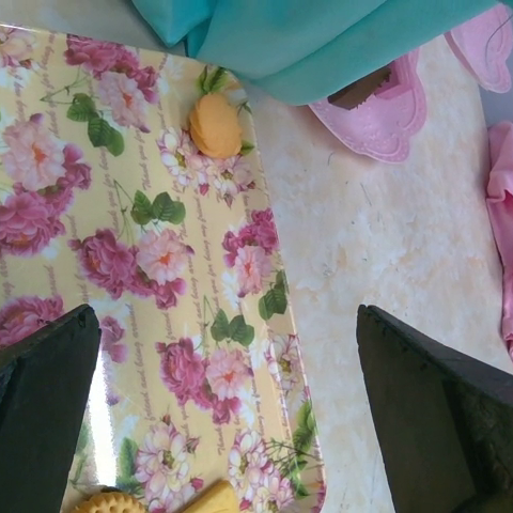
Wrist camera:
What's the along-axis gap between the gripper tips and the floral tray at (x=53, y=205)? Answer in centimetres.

8.0 cm

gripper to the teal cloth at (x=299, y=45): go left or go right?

Right

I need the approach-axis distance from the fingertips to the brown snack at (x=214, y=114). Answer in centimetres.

16.5 cm

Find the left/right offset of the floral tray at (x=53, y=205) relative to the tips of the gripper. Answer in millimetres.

83 mm to the left

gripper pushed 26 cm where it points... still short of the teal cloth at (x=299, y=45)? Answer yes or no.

No

